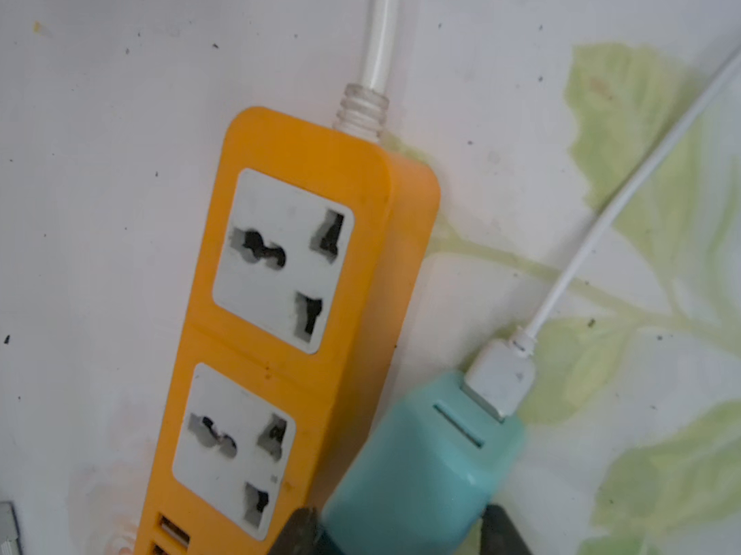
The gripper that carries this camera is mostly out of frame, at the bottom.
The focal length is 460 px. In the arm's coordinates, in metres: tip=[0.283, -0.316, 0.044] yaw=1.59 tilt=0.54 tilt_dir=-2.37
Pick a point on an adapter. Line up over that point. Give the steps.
Adapter: pixel (420, 490)
Going straight down, the gripper lands at: (403, 536)
Gap right in the image ≈ 0.003 m
Gap up in the image ≈ 0.011 m
Image right, in the arm's axes = (cos(yaw), sin(yaw)) = (cos(1.59), sin(1.59)) = (-0.019, 1.000)
Image up, in the arm's axes = (-sin(yaw), cos(yaw)) = (-1.000, -0.019)
Move = gap right × image right + gap up × image up = 0.003 × (-0.019, 1.000) + 0.011 × (-1.000, -0.019) = (-0.011, 0.003) m
New position = tip + move = (0.283, -0.316) + (-0.011, 0.003) = (0.272, -0.313) m
Distance to move = √((-0.011)² + 0.003²) = 0.011 m
Lined up before the move (within 0.02 m)? 0.011 < 0.02, so yes
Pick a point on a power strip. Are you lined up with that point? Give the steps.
Power strip: pixel (299, 334)
Going straight down, the gripper lands at: (403, 536)
Gap right in the image ≈ -0.031 m
Gap up in the image ≈ 0.037 m
Image right, in the arm's axes = (cos(yaw), sin(yaw)) = (cos(1.59), sin(1.59)) = (-0.019, 1.000)
Image up, in the arm's axes = (-sin(yaw), cos(yaw)) = (-1.000, -0.019)
Move = gap right × image right + gap up × image up = -0.031 × (-0.019, 1.000) + 0.037 × (-1.000, -0.019) = (-0.036, -0.032) m
New position = tip + move = (0.283, -0.316) + (-0.036, -0.032) = (0.247, -0.348) m
Distance to move = √((-0.036)² + (-0.032)²) = 0.048 m
Lined up (within 0.02 m)? 0.048 ≥ 0.02, so no
